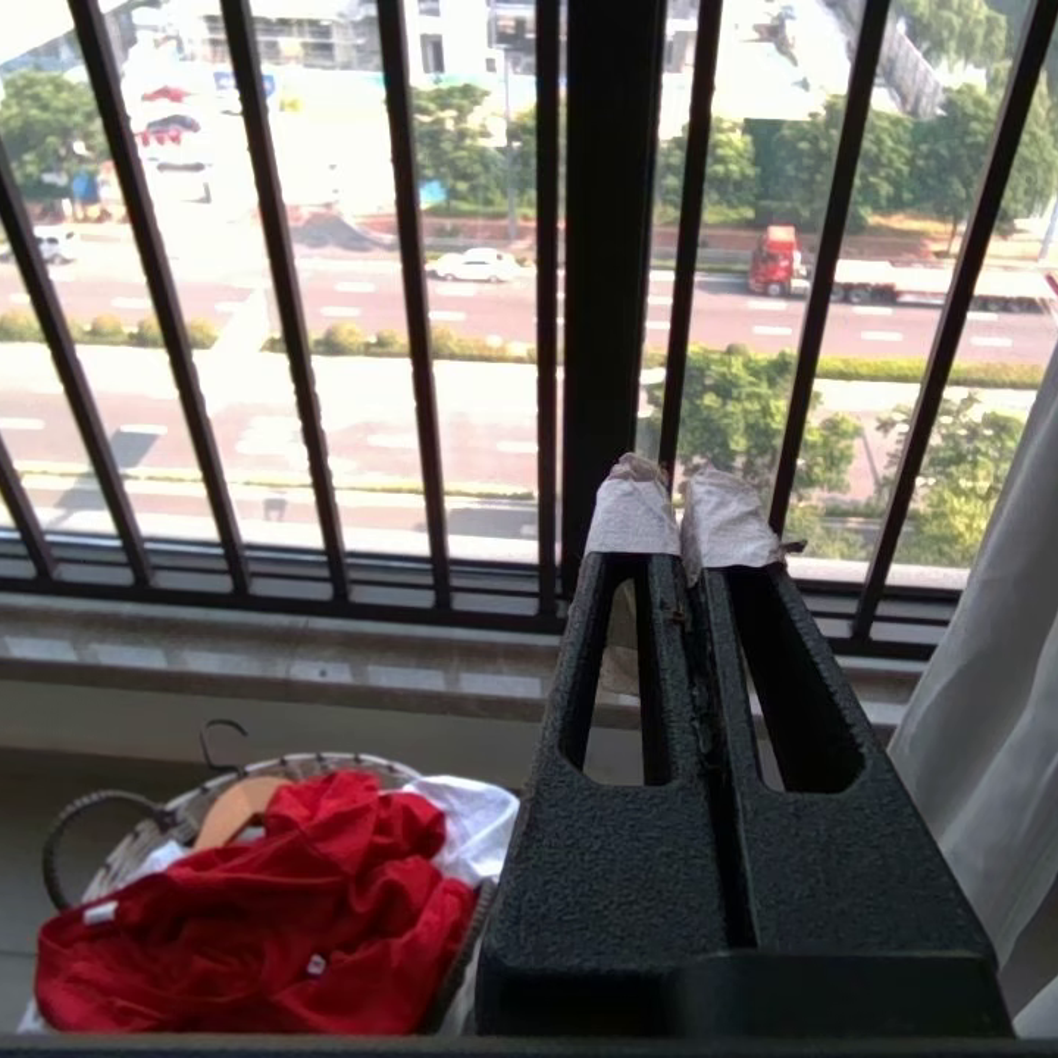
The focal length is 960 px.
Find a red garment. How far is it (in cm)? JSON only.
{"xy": [332, 891], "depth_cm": 71.2}
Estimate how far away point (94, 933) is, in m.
0.700
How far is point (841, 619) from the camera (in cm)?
116.6
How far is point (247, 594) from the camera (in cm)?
122.5
